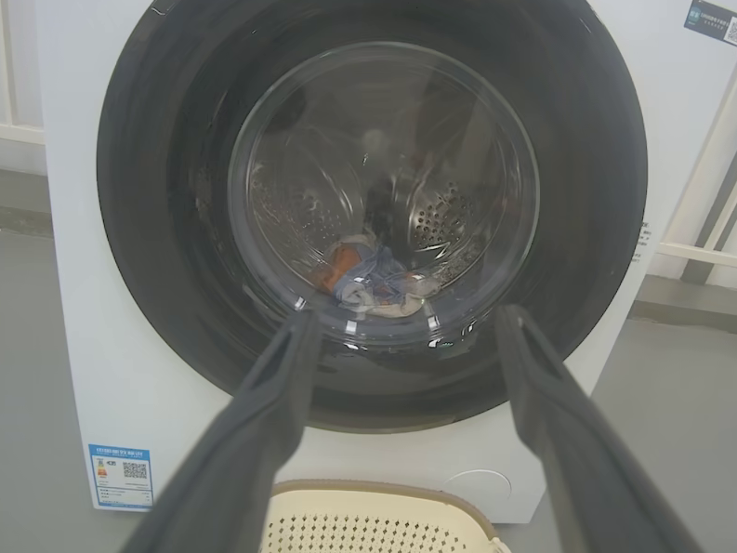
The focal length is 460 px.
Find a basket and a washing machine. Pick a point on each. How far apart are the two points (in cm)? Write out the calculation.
Basket: pixel (373, 533), depth ≈ 54.5 cm
Washing machine: pixel (381, 102), depth ≈ 40.3 cm
Difference across the image ≈ 46.5 cm
Depth difference = 54.5 - 40.3 = 14.2 cm
Straight-line distance = √(difference across the image² + depth difference²) = √(46.5² + 14.2²) = 48.6 cm
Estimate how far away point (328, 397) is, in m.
0.47
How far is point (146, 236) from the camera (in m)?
0.37
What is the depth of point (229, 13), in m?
0.32
